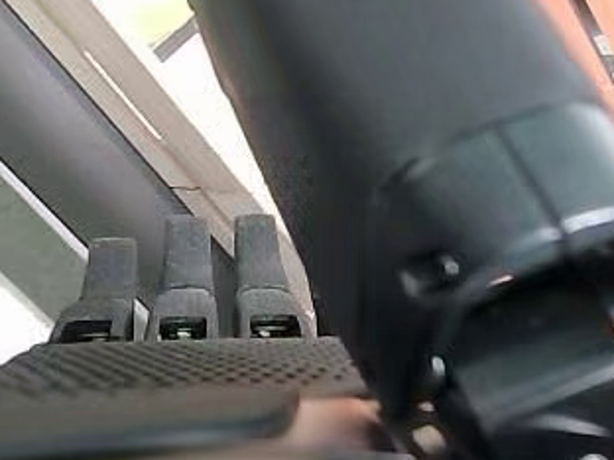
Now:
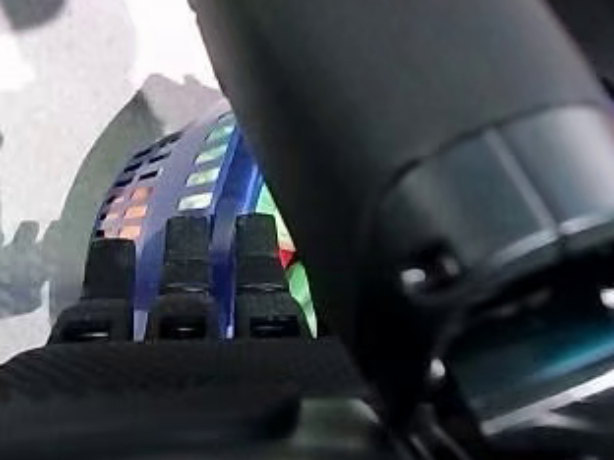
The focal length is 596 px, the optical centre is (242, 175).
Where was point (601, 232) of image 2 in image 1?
on the gripper
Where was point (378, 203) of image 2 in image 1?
on the gripper
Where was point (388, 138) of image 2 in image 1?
on the gripper
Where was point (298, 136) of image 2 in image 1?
on the gripper
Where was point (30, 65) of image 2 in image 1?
out of view
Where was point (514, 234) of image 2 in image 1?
on the gripper
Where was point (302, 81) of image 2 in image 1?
on the gripper
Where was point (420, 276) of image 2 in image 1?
on the gripper
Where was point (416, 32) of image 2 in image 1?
on the gripper
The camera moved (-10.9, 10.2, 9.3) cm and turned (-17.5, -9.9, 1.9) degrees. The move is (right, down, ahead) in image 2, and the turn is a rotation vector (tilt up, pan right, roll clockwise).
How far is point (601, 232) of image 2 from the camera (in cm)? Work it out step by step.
Same point in image 1: it moves with the camera, so can't triangulate
Depth ≈ 5.0 cm
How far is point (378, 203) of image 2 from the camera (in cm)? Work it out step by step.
Same point in image 1: it moves with the camera, so can't triangulate
Depth ≈ 5.5 cm
